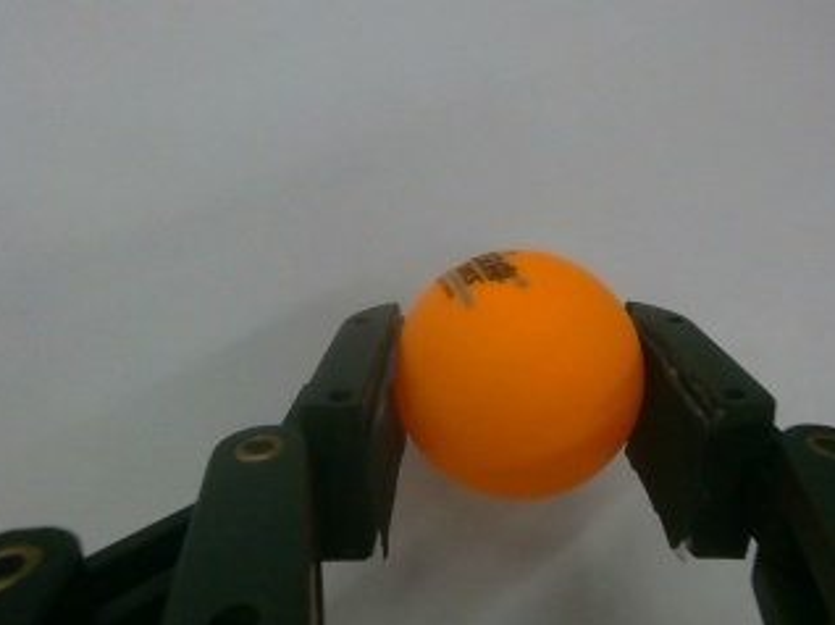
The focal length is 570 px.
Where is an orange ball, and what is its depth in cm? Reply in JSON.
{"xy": [521, 350], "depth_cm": 6.5}
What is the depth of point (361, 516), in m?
0.072
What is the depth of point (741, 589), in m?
0.116
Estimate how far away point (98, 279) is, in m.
0.132
